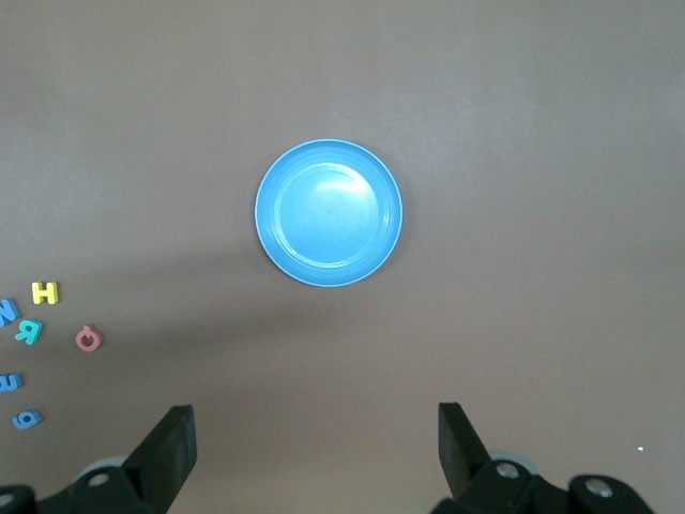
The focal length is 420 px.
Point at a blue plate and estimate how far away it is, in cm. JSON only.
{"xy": [329, 200], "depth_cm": 57.0}
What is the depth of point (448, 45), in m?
0.546
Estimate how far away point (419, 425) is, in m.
0.630
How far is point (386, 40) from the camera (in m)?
0.544
